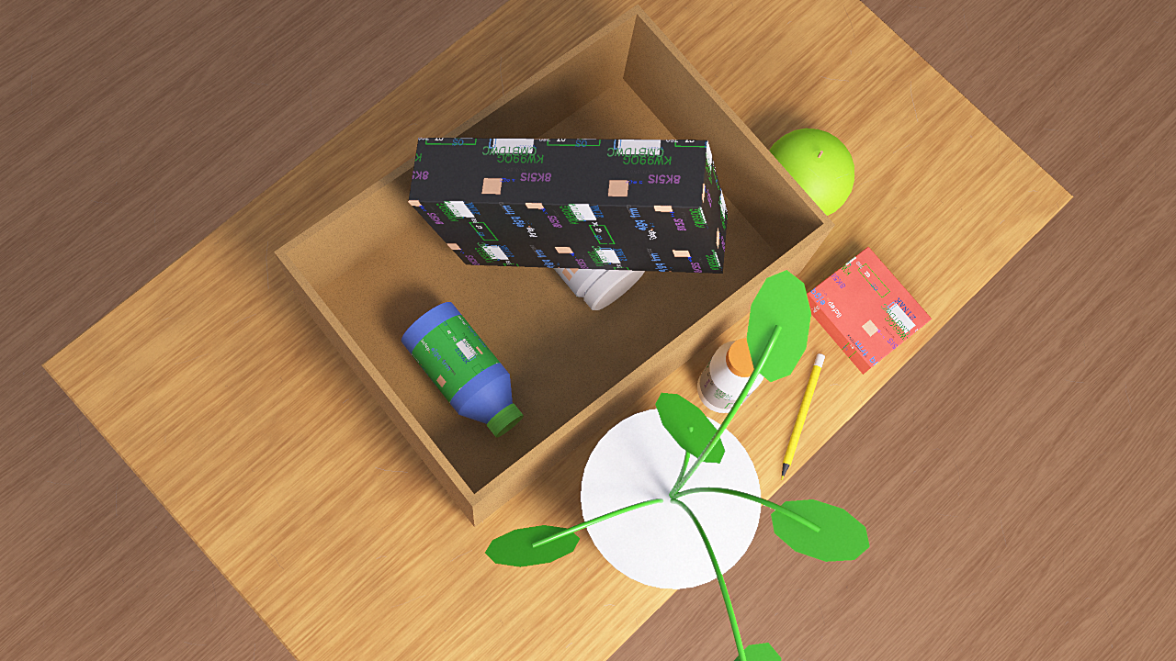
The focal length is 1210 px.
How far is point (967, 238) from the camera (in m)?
1.151
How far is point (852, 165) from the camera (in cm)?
109.4
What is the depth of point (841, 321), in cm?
108.9
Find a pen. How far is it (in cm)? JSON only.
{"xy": [802, 413], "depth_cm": 108.1}
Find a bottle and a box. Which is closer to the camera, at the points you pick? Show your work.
Bottle: pixel (463, 368), depth ≈ 101.7 cm
Box: pixel (573, 202), depth ≈ 90.1 cm
Comparison: 90.1 < 101.7
Answer: box
